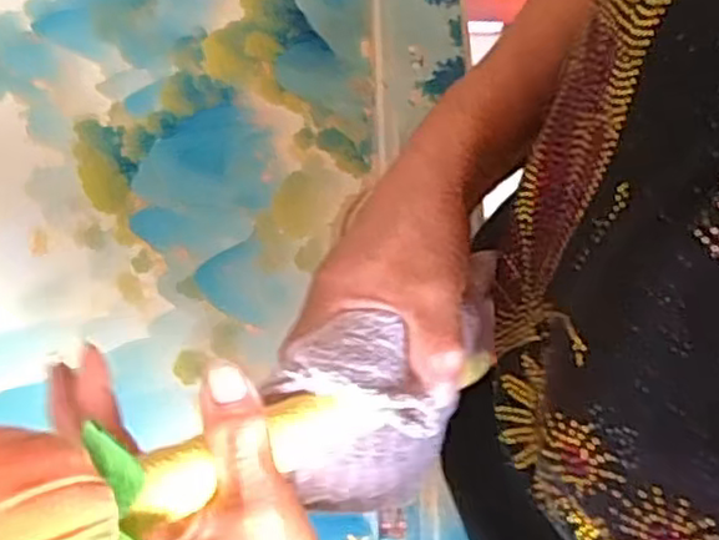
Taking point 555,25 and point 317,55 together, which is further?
point 317,55

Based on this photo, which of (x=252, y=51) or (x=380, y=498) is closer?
(x=380, y=498)

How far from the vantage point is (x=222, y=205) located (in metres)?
0.56

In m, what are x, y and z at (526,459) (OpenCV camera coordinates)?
(0.066, 0.075, 0.341)

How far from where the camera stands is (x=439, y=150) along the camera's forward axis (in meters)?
0.37

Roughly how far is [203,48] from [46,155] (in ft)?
0.49

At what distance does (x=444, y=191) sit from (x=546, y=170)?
0.04 metres

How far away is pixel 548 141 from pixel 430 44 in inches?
12.38

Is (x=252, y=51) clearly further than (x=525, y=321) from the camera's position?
Yes

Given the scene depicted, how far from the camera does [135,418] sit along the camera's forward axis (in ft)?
1.64

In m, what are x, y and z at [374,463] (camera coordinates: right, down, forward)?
(0.005, 0.089, 0.381)

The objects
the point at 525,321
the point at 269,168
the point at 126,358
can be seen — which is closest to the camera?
the point at 525,321

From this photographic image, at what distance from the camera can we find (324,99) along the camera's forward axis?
0.60 metres

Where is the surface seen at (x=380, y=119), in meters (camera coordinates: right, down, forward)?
(0.015, -0.115, 0.600)

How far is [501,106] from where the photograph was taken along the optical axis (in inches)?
14.39

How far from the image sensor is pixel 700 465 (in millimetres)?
226

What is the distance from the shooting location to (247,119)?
23.25 inches

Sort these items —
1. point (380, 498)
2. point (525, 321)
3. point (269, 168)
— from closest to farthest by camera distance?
point (525, 321) < point (380, 498) < point (269, 168)

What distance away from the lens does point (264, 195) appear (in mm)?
566

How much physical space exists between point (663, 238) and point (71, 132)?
1.502ft

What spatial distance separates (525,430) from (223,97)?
0.36m

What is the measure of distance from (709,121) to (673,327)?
6.0 cm

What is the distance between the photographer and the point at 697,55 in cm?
24.4
